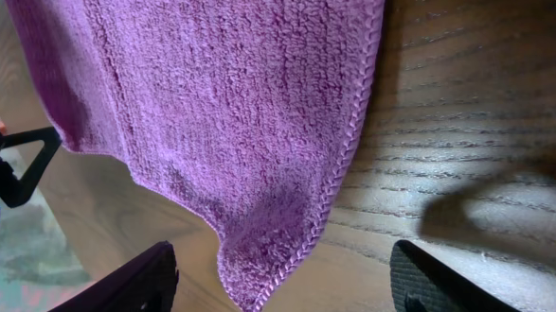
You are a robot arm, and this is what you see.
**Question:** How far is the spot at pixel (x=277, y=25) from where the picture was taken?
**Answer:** 0.093 metres

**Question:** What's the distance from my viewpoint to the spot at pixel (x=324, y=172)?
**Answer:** 0.097 metres

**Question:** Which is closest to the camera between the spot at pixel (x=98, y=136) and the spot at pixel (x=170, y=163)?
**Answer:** the spot at pixel (x=170, y=163)

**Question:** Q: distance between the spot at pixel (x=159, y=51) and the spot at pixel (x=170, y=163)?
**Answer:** 0.069 metres

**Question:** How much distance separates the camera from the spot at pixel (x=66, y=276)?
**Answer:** 1.030 metres

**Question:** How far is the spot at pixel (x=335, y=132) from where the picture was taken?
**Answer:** 0.093 metres

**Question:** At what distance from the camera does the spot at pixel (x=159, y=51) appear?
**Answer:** 0.146 metres

